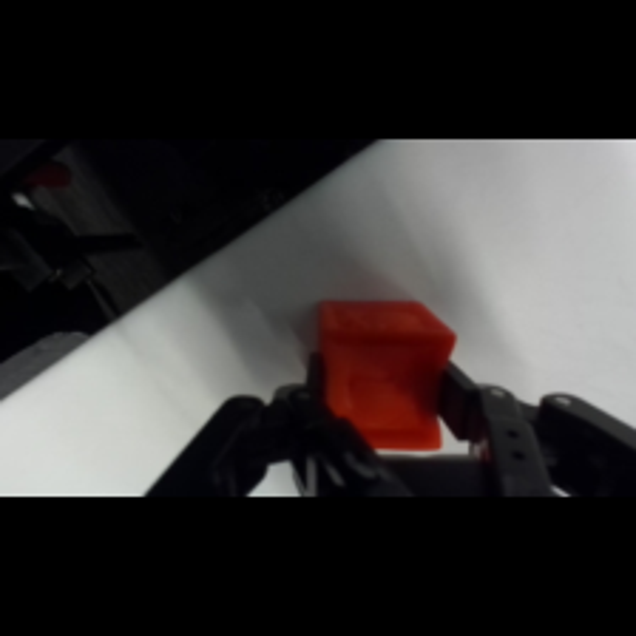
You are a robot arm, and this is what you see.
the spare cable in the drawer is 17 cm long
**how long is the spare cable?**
17 cm

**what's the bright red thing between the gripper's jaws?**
it looks like a red cube or block.

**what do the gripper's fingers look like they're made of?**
black plastic or metal

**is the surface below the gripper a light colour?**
yes, it's whitish

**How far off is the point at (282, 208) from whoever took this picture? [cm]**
17.2

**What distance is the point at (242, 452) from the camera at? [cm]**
9.9

